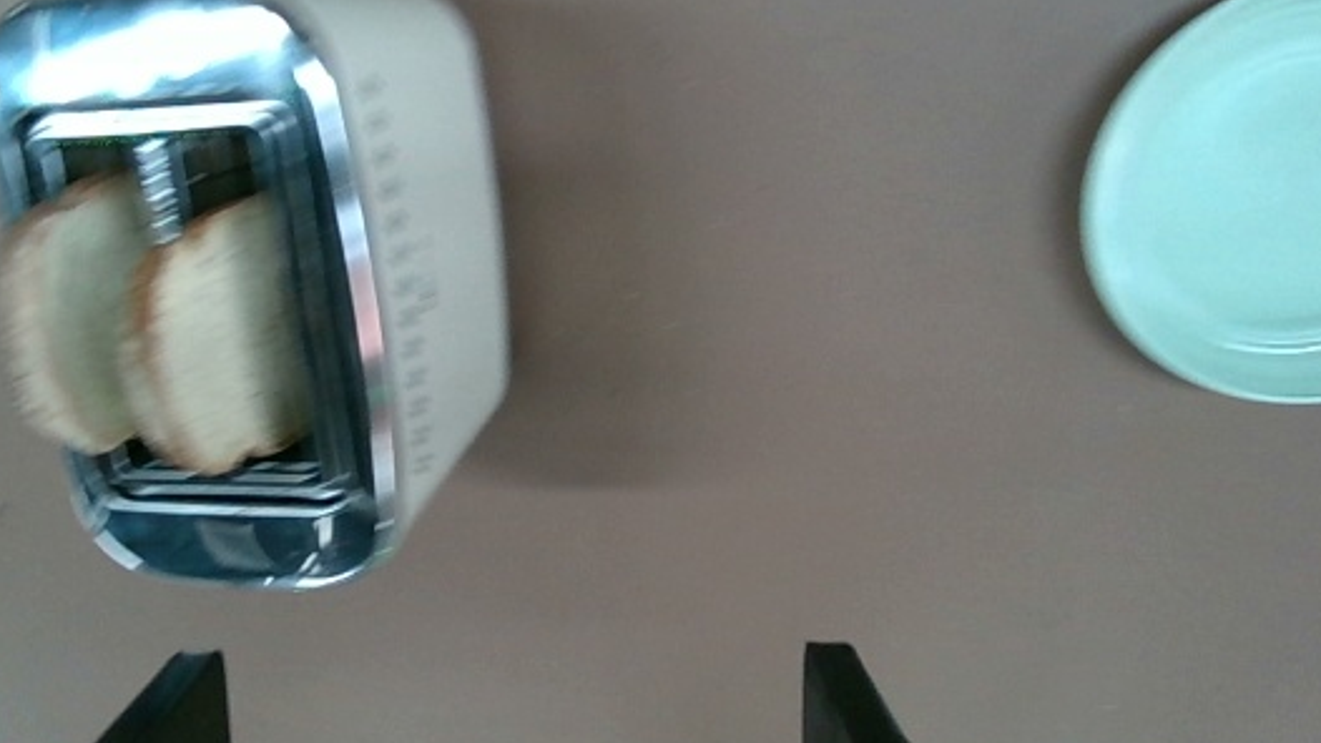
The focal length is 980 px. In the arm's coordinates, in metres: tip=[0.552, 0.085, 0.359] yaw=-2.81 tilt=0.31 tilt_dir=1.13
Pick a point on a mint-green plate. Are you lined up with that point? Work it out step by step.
Mint-green plate: pixel (1231, 189)
Where the gripper would land: (714, 211)
Offset right in the picture ≈ 0.240 m
Offset up in the picture ≈ 0.019 m
Picture right, in the arm's axes = (cos(yaw), sin(yaw)) = (cos(-2.81), sin(-2.81)) = (-0.946, -0.326)
Picture up, in the arm's axes = (-sin(yaw), cos(yaw)) = (0.326, -0.946)
Move = offset right × picture right + offset up × picture up = 0.240 × (-0.946, -0.326) + 0.019 × (0.326, -0.946) = (-0.221, -0.096) m
New position = tip + move = (0.552, 0.085) + (-0.221, -0.096) = (0.331, -0.011) m
Distance to move = √((-0.221)² + (-0.096)²) = 0.241 m
Lined up (within 0.02 m)? 0.241 ≥ 0.02, so no
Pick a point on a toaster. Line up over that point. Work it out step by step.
Toaster: pixel (320, 96)
Where the gripper would land: (714, 211)
Offset right in the picture ≈ -0.124 m
Offset up in the picture ≈ 0.076 m
Picture right, in the arm's axes = (cos(yaw), sin(yaw)) = (cos(-2.81), sin(-2.81)) = (-0.946, -0.326)
Picture up, in the arm's axes = (-sin(yaw), cos(yaw)) = (0.326, -0.946)
Move = offset right × picture right + offset up × picture up = -0.124 × (-0.946, -0.326) + 0.076 × (0.326, -0.946) = (0.142, -0.031) m
New position = tip + move = (0.552, 0.085) + (0.142, -0.031) = (0.694, 0.054) m
Distance to move = √(0.142² + (-0.031)²) = 0.145 m
Lined up to begin with (within 0.02 m)? 0.145 ≥ 0.02, so no
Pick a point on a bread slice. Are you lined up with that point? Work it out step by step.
Bread slice: pixel (69, 259)
Where the gripper would land: (714, 211)
Offset right in the picture ≈ -0.219 m
Offset up in the picture ≈ 0.019 m, after correcting for the viewing angle (in raw pixels, the point is below the landing spot)
Picture right, in the arm's axes = (cos(yaw), sin(yaw)) = (cos(-2.81), sin(-2.81)) = (-0.946, -0.326)
Picture up, in the arm's axes = (-sin(yaw), cos(yaw)) = (0.326, -0.946)
Move = offset right × picture right + offset up × picture up = -0.219 × (-0.946, -0.326) + 0.019 × (0.326, -0.946) = (0.213, 0.053) m
New position = tip + move = (0.552, 0.085) + (0.213, 0.053) = (0.765, 0.138) m
Distance to move = √(0.213² + 0.053²) = 0.219 m
Lined up (within 0.02 m)? 0.219 ≥ 0.02, so no
